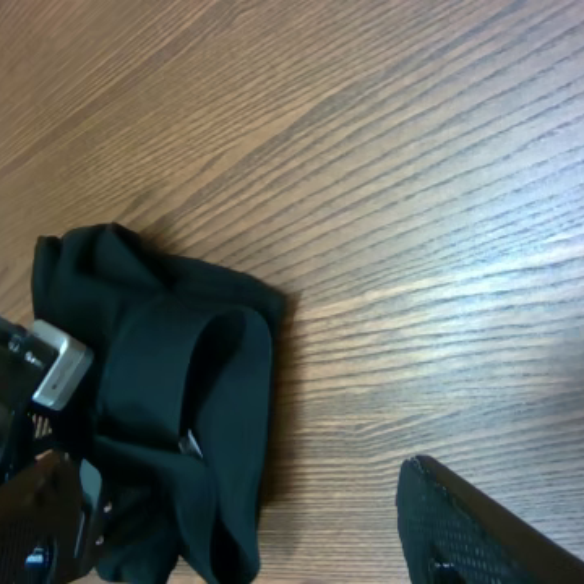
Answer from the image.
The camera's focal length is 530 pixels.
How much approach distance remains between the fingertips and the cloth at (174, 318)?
I'd say 0.22 m.
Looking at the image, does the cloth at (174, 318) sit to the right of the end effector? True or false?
False
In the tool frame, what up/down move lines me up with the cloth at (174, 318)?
Move the gripper 0.08 m down.
